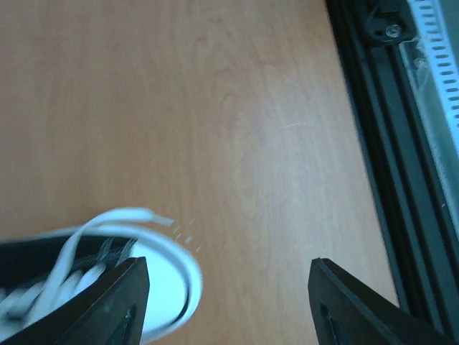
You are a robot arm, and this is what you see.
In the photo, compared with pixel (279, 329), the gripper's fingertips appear higher.
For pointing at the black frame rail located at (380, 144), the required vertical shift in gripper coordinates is down.
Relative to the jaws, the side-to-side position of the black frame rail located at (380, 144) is 6.6 inches right.
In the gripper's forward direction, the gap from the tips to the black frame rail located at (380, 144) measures 8.7 inches.
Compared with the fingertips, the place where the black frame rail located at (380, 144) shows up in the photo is higher.
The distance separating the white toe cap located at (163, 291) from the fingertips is 5.4 inches.
